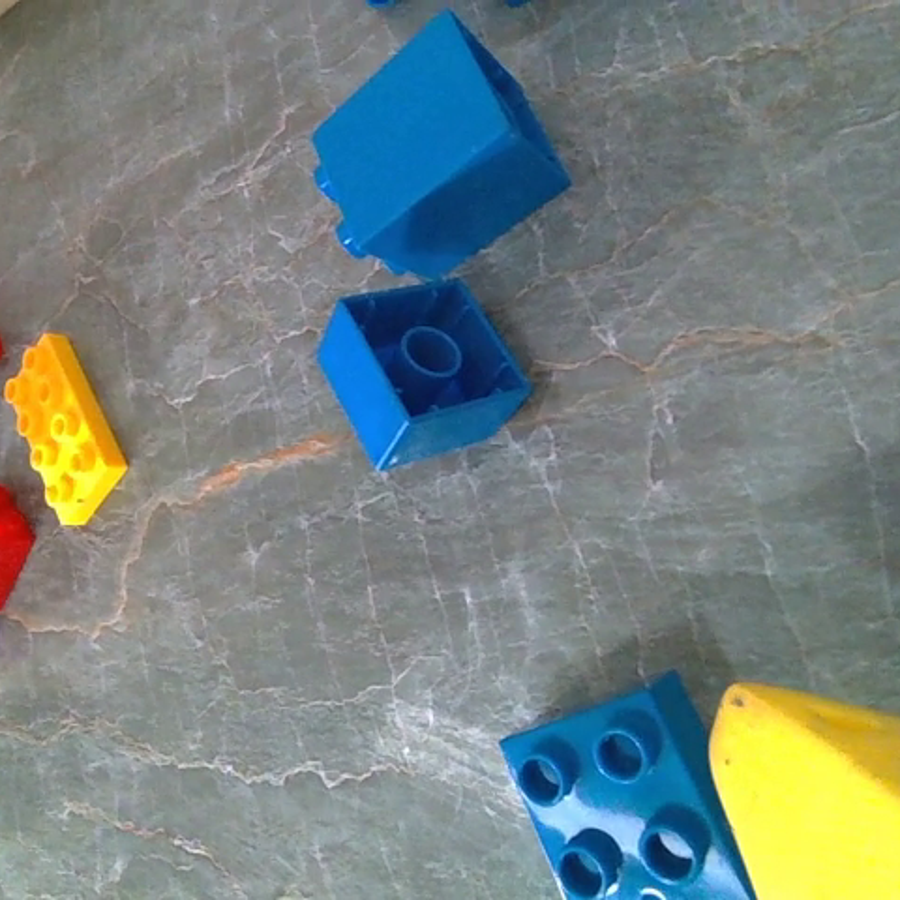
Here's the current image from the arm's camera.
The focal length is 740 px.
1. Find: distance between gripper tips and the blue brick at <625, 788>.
6.3 cm
